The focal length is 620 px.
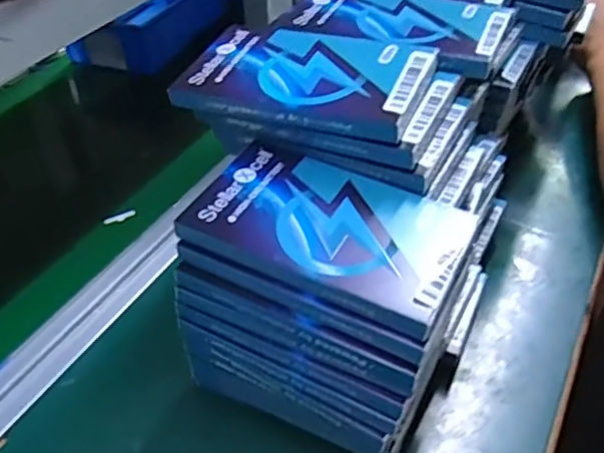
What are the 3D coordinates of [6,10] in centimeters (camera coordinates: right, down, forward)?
(-16.1, -11.8, 34.3)

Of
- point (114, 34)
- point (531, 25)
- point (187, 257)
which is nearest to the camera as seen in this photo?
point (187, 257)

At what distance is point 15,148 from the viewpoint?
31.19 inches

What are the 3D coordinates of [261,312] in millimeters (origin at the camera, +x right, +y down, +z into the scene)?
(-20, 43, 310)

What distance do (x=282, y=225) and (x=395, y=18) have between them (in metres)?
0.170

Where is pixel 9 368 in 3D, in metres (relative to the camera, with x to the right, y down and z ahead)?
(-0.198, 0.096, 0.425)

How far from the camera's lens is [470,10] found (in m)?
0.397

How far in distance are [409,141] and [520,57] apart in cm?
20.1

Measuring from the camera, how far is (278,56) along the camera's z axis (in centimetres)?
35.8

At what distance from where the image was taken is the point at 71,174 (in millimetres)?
838

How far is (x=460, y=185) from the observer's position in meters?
0.357

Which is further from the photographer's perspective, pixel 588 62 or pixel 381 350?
pixel 588 62

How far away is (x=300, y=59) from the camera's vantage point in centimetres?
35.2

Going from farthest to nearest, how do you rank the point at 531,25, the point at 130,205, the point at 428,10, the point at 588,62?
the point at 588,62
the point at 130,205
the point at 531,25
the point at 428,10

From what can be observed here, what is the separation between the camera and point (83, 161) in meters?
0.840

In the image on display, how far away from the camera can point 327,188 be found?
12.78 inches

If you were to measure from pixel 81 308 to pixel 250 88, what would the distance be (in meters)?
0.223

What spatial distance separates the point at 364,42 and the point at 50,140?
575 mm

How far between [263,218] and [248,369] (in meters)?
0.090

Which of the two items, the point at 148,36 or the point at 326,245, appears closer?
the point at 326,245

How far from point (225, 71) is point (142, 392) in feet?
0.692

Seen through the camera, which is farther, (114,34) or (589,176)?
(114,34)

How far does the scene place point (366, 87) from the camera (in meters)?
0.329
